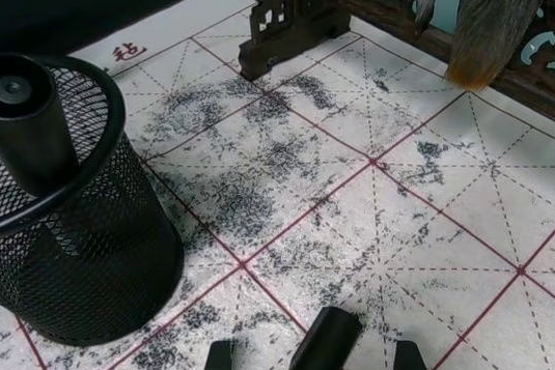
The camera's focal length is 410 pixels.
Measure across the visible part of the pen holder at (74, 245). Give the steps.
Real size ≈ 12.5 cm
Edge pixels: (73, 59), (73, 344)
Apparent size = 344 − 59 = 285 px
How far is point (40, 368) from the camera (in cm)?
18.9
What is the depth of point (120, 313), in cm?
18.4
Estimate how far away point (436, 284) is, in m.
0.20
